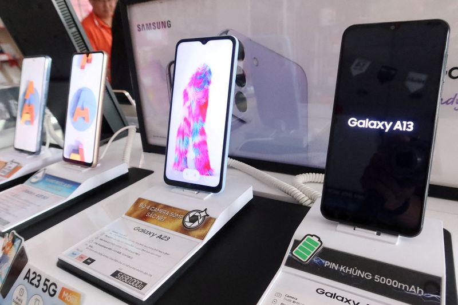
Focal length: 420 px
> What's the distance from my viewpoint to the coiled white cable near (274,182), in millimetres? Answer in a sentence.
The coiled white cable near (274,182) sits 467 mm from the camera.
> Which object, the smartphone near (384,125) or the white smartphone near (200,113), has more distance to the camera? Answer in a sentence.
Given the smartphone near (384,125) and the white smartphone near (200,113), the farther one from the lens is the white smartphone.
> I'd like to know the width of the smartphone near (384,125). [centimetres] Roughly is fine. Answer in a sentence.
The width of the smartphone near (384,125) is 8 cm.
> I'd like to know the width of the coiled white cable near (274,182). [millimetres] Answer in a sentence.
The breadth of the coiled white cable near (274,182) is about 9 mm.
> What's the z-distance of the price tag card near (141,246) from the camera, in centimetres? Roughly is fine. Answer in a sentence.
The range from the camera to the price tag card near (141,246) is 36 cm.
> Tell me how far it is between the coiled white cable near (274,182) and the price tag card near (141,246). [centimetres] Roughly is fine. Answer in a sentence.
The segment joining the coiled white cable near (274,182) and the price tag card near (141,246) has a length of 17 cm.
